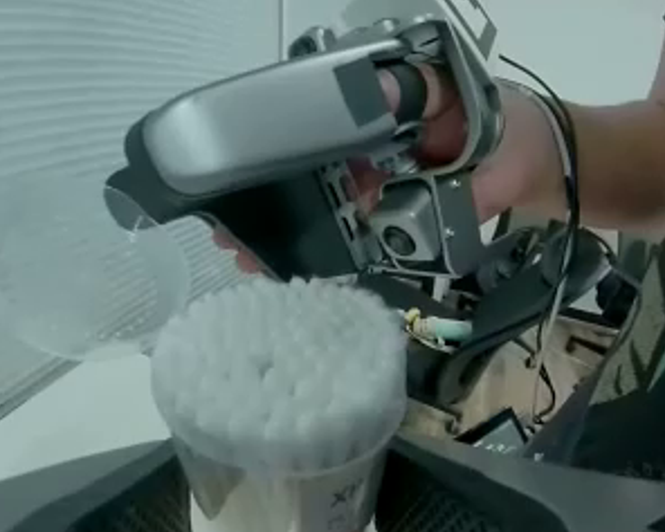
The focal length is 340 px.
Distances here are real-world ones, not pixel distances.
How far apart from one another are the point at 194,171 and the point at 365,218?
0.110m

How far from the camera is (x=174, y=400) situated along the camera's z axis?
0.184 feet

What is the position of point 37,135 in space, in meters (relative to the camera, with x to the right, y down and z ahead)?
(-0.405, -0.191, 0.351)

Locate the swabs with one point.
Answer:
(277,353)

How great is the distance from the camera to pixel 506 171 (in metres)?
0.164

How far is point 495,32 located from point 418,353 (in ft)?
3.395

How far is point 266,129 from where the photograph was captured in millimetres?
83

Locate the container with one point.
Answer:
(281, 459)

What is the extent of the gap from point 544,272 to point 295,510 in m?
0.871

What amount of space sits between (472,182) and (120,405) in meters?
0.517

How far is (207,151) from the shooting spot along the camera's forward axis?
7.8 cm

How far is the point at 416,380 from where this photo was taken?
39.24 inches

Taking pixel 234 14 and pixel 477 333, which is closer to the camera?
pixel 234 14

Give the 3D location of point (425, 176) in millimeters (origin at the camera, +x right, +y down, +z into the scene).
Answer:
(39, -37, 140)

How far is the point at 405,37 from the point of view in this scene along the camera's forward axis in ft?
0.367

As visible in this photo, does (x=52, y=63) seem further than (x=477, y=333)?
No

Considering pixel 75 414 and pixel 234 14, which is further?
pixel 234 14

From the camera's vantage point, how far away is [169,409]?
0.185 feet

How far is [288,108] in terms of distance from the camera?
8.4cm
